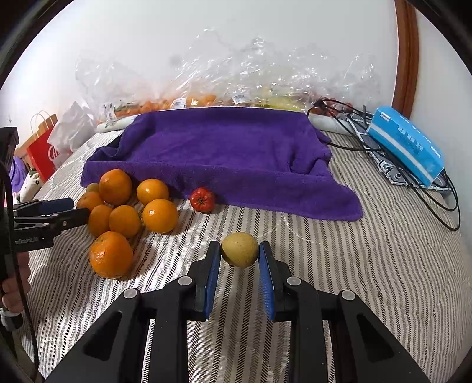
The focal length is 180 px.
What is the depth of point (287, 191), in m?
0.162
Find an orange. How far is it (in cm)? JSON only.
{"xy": [110, 254], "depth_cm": 11.1}
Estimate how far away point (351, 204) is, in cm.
16.0
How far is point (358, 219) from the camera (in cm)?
16.0
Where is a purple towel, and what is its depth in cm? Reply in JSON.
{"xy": [258, 157], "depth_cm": 23.8}
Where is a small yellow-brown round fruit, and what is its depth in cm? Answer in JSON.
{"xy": [239, 247], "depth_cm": 10.9}
